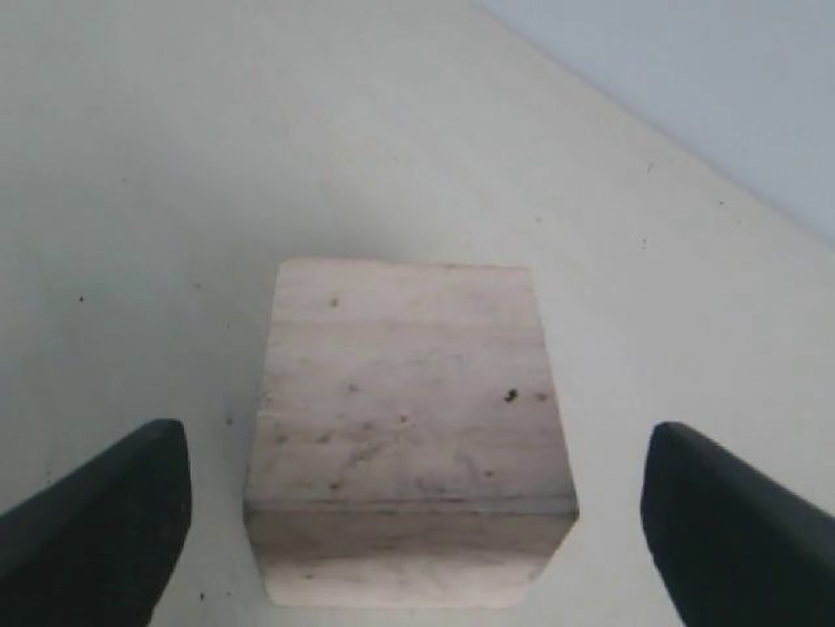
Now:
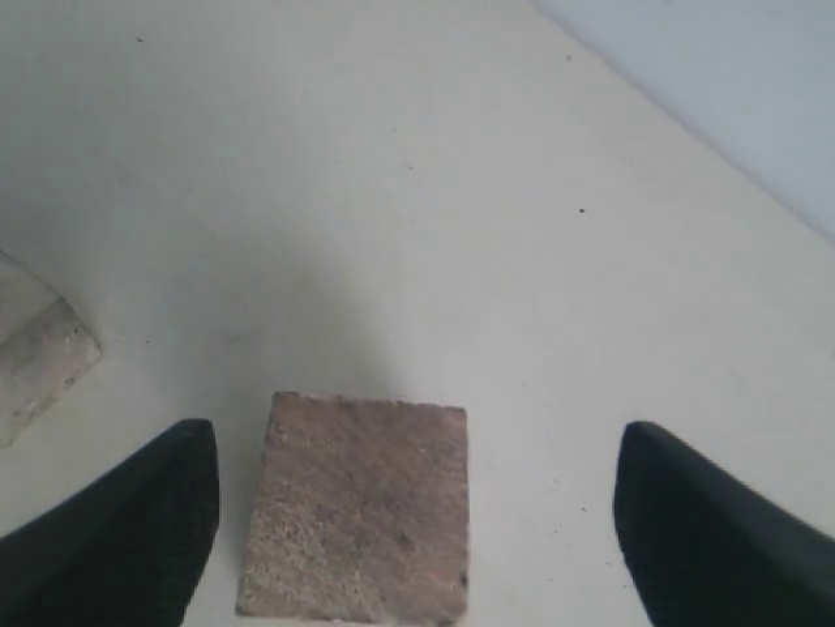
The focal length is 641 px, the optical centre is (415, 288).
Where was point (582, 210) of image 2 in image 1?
out of view
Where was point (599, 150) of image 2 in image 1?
out of view
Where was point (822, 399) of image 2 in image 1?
out of view
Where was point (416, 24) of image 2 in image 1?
[778, 344]
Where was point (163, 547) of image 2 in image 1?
on the gripper
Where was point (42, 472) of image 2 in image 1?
out of view
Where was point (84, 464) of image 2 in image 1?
out of view
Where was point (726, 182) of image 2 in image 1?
out of view
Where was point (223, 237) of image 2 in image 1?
out of view
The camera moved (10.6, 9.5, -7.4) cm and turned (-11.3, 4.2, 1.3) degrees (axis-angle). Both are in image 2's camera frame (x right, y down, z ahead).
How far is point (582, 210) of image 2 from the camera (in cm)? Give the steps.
Same point in image 1: out of view, so can't triangulate
Depth by eye ≈ 26.0 cm
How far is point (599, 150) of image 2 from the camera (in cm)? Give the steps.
Same point in image 1: out of view, so can't triangulate
Depth by eye ≈ 27.6 cm
